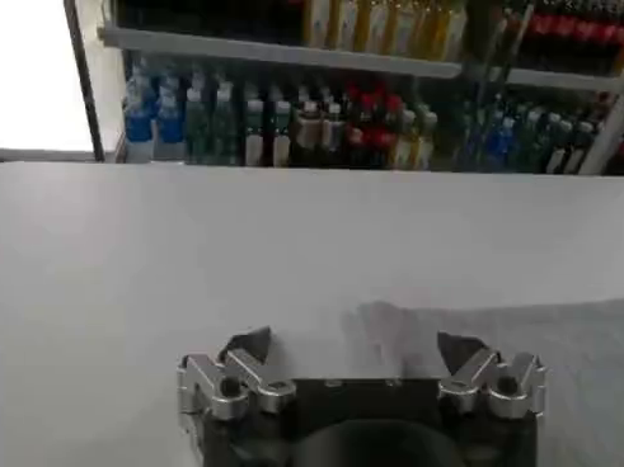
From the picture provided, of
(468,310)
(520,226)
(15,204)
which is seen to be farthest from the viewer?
(520,226)

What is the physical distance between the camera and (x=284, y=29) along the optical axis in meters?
1.039

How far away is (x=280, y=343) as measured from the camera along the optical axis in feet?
0.758

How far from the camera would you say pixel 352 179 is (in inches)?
15.38

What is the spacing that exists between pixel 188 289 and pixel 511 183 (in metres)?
0.341

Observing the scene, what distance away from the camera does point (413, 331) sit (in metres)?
0.248

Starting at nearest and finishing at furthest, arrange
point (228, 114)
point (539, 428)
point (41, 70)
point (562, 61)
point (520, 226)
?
point (539, 428) → point (520, 226) → point (228, 114) → point (562, 61) → point (41, 70)

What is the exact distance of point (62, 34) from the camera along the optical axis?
4.822 feet

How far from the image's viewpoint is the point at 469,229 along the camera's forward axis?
34.6 cm

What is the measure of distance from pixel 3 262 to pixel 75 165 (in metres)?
0.121

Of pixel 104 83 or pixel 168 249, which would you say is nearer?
pixel 168 249

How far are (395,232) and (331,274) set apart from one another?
7.8 cm

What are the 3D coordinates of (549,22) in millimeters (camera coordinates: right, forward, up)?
(652, 1118, 580)

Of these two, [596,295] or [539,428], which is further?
[596,295]

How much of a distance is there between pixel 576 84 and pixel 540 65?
13.5cm

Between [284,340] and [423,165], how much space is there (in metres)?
1.137

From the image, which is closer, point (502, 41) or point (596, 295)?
point (596, 295)

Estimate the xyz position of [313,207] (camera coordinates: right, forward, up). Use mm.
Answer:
(2, 345, 21)

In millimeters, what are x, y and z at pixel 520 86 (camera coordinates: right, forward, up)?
(719, 1411, 505)

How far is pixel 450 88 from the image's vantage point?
120.2 centimetres

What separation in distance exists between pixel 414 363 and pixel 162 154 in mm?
1039

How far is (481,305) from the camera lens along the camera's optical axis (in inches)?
10.75

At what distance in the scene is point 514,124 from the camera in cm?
128.6
